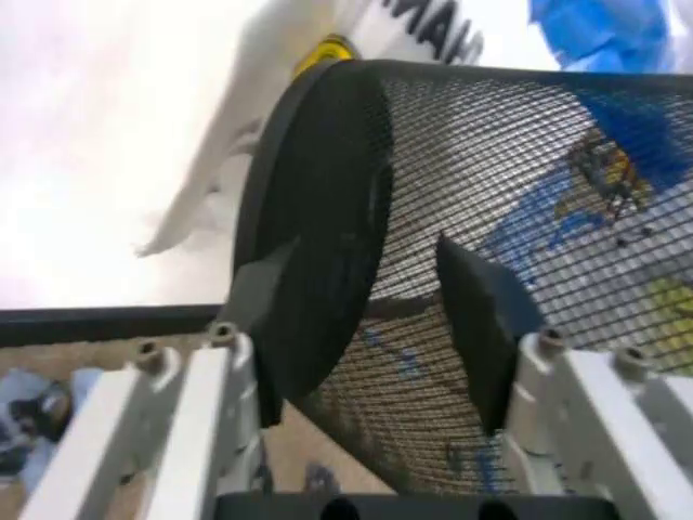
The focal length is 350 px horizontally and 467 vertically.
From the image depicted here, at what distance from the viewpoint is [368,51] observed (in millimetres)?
302

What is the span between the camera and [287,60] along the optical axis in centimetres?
26.2

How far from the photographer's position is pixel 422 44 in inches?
11.50

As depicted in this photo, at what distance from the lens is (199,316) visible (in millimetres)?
497

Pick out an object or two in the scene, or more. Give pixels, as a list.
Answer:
- bin [488,195]

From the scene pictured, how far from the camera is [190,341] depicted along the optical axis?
50.0 cm

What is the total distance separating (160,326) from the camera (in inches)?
18.73

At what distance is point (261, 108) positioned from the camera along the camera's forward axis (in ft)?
0.919

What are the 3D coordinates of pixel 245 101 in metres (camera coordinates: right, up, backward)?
(-0.069, 0.084, -0.245)

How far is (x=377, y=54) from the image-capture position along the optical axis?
0.992 ft
